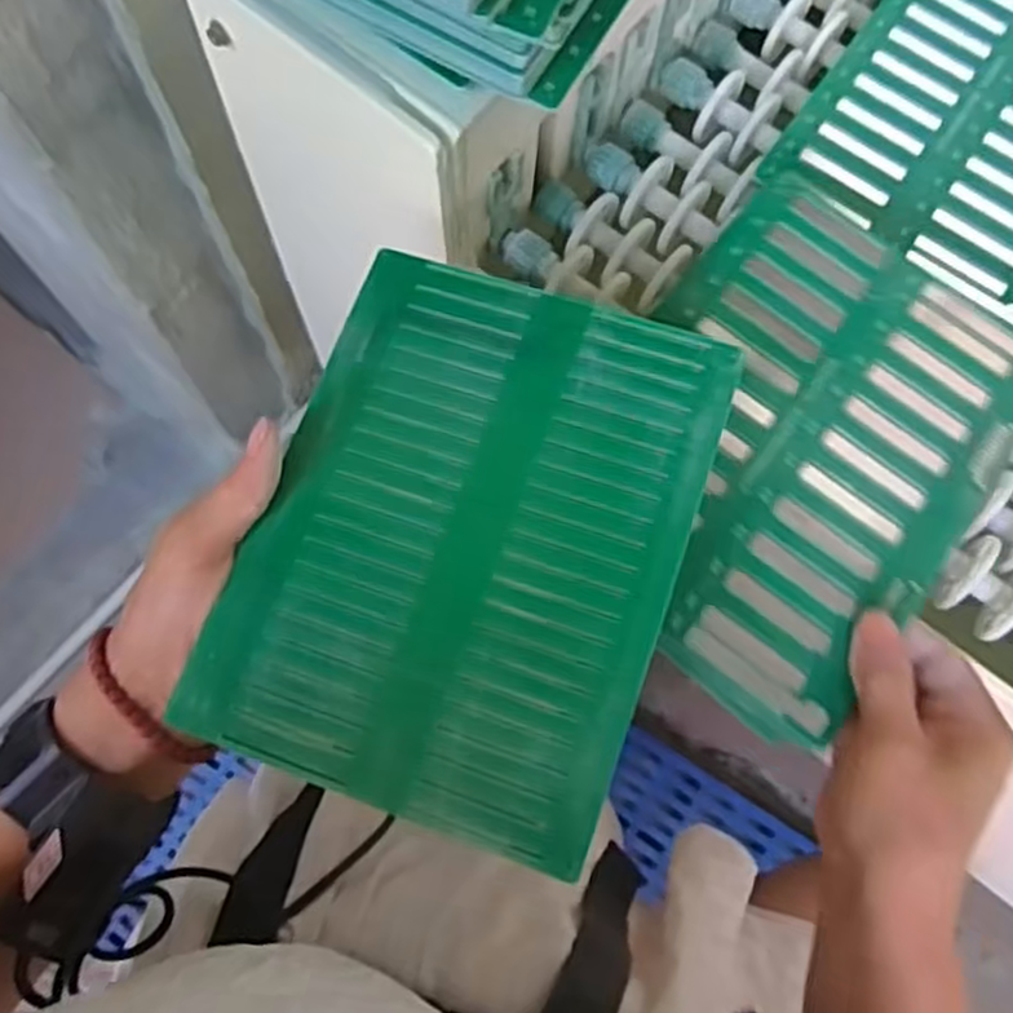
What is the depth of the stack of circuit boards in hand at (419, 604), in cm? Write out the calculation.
Edges: (562, 297), (366, 805)
Physical size ≈ 20.4 cm
Size in the image = √((562 - 366)² + (805 - 297)²) = 544 px
Focal length ≈ 950 px
Distance = focal length · physical size / size in the image = 950 · 20.4 / 544 = 35.6 cm
